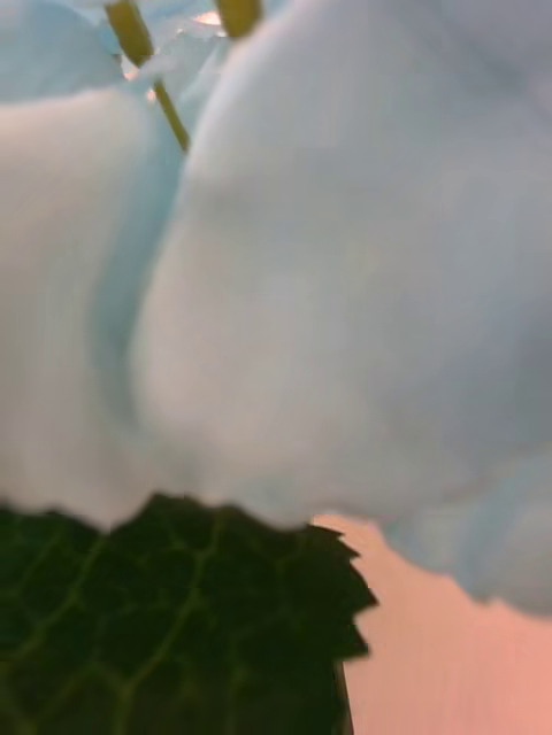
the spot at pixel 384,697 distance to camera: 19.1 cm.
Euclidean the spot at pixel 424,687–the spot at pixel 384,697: 1.8 cm.
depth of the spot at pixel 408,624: 19.3 cm.
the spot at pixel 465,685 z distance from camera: 18.3 cm.
